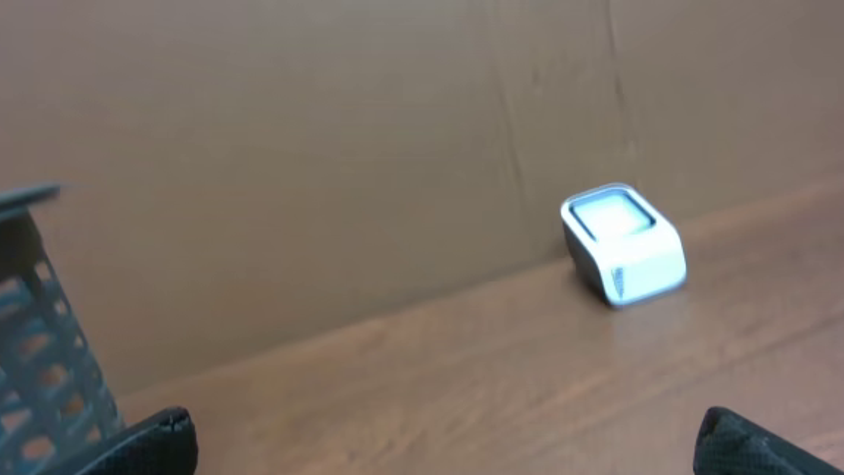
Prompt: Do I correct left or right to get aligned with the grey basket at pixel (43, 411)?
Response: Left

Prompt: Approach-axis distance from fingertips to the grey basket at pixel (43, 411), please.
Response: About 105 mm

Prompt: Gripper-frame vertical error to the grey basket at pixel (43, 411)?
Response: Down by 93 mm

